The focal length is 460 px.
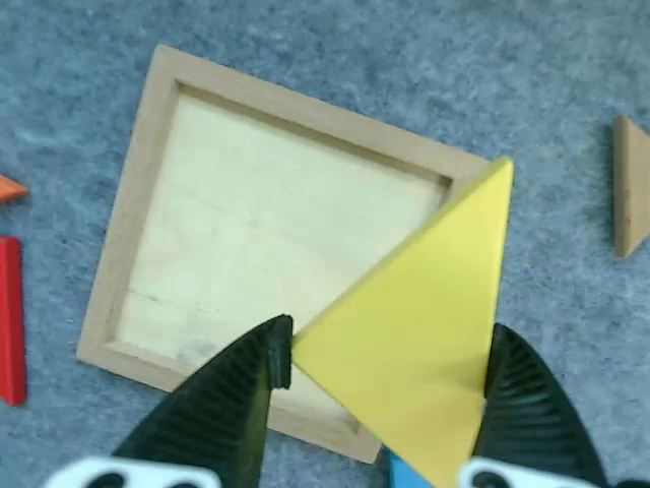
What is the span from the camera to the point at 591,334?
6.60 inches

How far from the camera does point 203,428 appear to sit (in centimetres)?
8.5

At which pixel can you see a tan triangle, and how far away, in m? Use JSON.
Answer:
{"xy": [629, 199], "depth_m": 0.152}

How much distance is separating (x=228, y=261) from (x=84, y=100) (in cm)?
7.9

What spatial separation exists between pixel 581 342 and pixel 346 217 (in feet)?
0.32

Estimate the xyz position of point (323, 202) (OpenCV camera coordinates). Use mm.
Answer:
(-5, -15, 166)

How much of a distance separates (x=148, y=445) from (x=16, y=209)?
142mm

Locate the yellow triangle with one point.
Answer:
(417, 316)

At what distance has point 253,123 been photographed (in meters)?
0.16

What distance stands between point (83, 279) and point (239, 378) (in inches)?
4.44

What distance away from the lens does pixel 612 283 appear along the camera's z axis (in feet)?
0.54

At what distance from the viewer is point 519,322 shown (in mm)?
169

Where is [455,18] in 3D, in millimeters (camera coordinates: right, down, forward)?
(40, -77, 157)

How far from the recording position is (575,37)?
0.509ft

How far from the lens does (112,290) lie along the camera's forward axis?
0.554 feet

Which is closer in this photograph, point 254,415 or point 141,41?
point 254,415

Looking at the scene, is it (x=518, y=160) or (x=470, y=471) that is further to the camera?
(x=518, y=160)

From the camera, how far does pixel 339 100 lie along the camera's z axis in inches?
6.41

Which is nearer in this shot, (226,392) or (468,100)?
(226,392)
